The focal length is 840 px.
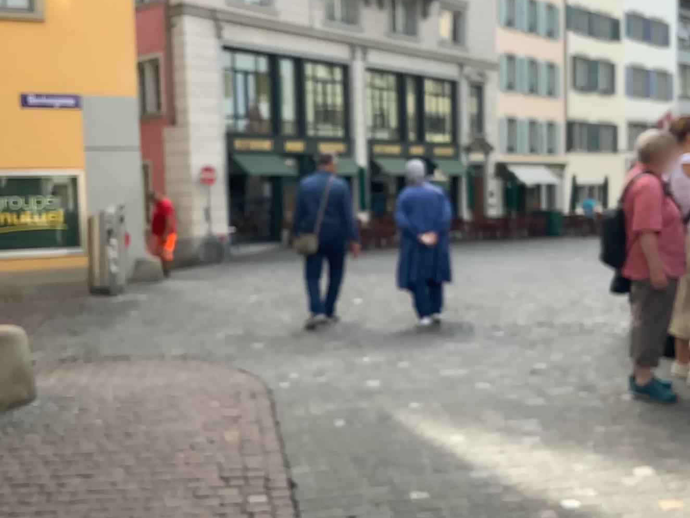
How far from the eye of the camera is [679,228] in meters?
4.77

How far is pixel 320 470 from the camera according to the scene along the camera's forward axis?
3999 mm

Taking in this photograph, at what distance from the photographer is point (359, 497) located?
3624mm

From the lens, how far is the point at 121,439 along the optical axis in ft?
15.0

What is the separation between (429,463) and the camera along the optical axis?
3988 millimetres

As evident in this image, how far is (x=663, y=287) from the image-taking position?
15.7 feet

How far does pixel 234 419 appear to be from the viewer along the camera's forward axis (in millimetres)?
4952

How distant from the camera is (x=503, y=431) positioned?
173 inches

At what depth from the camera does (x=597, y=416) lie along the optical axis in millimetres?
4573
